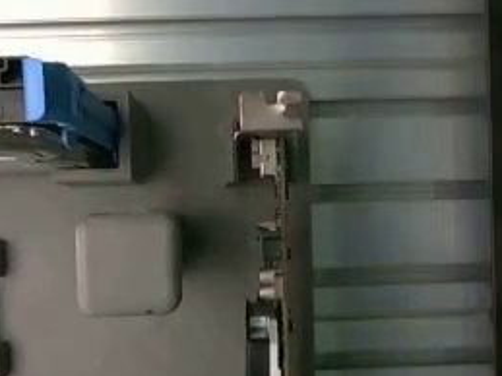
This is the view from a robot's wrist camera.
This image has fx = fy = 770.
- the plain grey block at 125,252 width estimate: 2.9 centimetres
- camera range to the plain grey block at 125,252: 21.5 centimetres
